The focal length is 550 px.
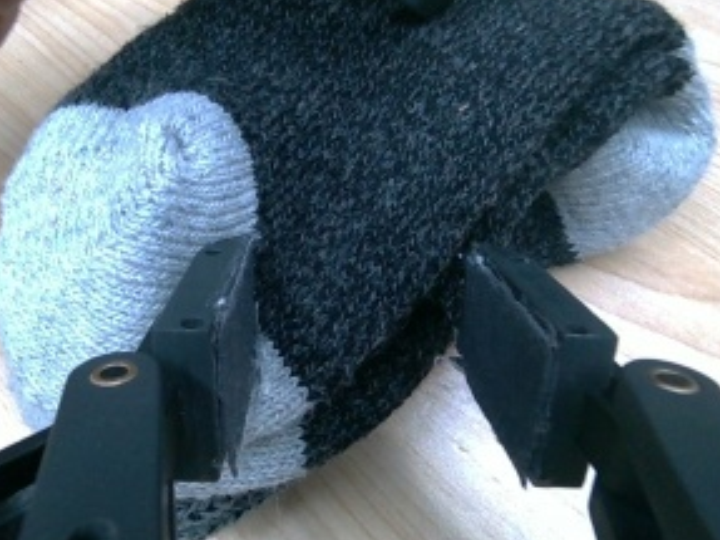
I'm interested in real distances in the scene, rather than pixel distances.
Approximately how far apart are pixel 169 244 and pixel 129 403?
40 mm

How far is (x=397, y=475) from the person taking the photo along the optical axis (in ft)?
0.438

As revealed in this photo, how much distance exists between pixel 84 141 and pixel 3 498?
0.070m

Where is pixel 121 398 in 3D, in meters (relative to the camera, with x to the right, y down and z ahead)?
(-0.028, 0.015, 0.062)

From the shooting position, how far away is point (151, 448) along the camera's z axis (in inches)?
2.17

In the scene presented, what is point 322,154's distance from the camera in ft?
0.417

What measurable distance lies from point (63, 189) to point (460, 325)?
0.086m

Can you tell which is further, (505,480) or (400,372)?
(505,480)

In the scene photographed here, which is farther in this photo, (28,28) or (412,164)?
(28,28)

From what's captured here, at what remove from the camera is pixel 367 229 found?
0.120m

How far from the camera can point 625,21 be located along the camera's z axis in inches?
4.46

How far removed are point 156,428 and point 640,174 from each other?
5.24 inches

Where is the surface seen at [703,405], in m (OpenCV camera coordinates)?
(0.040, 0.016, 0.066)

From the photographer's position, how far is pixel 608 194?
0.147 meters

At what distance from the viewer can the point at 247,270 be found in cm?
9.2

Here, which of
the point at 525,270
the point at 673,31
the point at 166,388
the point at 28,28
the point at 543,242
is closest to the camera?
the point at 166,388

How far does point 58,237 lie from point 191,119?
0.039 meters

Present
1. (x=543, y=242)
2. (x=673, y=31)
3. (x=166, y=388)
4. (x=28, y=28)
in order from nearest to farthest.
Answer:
(x=166, y=388), (x=673, y=31), (x=543, y=242), (x=28, y=28)

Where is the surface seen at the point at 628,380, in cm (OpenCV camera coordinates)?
(3.3, 1.4, 7.0)

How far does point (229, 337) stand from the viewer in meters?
0.078

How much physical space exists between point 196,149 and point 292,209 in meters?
0.024

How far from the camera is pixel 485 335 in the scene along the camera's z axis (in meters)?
0.093

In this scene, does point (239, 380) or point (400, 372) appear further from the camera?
point (400, 372)
